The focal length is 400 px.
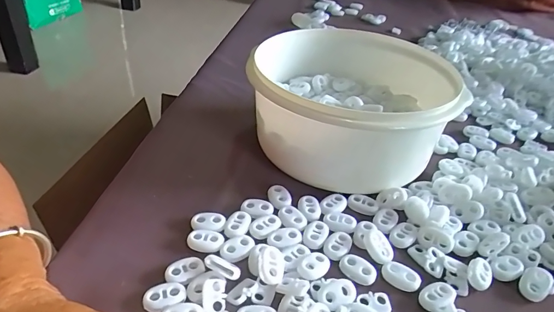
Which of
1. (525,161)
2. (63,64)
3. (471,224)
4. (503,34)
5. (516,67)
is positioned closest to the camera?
(471,224)

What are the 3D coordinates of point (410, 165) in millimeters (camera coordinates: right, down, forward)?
(94, 6, 282)

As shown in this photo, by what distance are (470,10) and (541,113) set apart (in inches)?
14.68

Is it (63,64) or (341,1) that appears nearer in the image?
(341,1)

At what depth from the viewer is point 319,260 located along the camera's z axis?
240 millimetres

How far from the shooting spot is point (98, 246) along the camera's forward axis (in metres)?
0.25

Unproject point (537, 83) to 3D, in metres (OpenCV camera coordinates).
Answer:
(0.273, -0.076, 0.418)

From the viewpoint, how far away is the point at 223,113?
38.3 cm

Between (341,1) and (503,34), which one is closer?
(503,34)

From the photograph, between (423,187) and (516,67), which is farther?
(516,67)

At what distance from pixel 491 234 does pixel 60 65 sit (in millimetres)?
2182

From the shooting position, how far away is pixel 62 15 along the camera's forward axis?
196.0 centimetres

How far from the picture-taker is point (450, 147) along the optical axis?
0.35 meters

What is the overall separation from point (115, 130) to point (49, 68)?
137.7 cm

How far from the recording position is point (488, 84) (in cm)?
42.7

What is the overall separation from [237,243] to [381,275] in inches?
3.49

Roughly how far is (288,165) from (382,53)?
0.15m

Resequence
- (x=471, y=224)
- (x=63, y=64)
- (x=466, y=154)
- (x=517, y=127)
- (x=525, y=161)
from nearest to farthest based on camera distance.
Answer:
(x=471, y=224) → (x=525, y=161) → (x=466, y=154) → (x=517, y=127) → (x=63, y=64)

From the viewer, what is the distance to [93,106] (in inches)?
82.63

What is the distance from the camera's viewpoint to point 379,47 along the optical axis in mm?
363

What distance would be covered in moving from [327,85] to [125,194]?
0.634ft

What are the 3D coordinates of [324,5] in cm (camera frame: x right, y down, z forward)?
(8.1, -25.8, 68.4)

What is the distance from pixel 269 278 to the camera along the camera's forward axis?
8.90 inches
